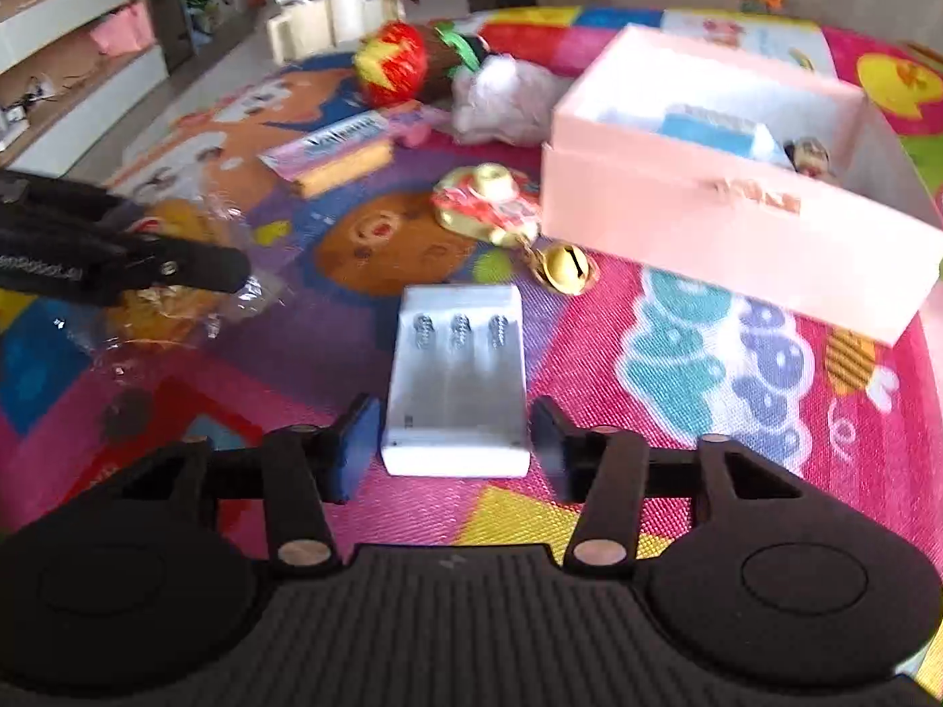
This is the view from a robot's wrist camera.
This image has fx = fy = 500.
In this photo, the way the open pink box near 734,217 must go, left or right, to reach the white battery charger is left.
The gold bell, as compared with the open pink box near 734,217, is found further to the left in the image.
The vertical direction in the picture that takes the white battery charger to the gold bell is up.
